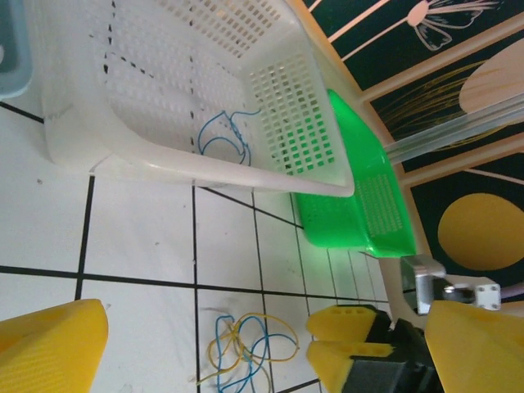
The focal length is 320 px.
[request] Would turning the camera to the right make the white basket near (137,73) drift toward the edge of the frame?
[reply] yes
[request] Would a person facing the camera need to reach to their right to get the white basket near (137,73)?
[reply] yes
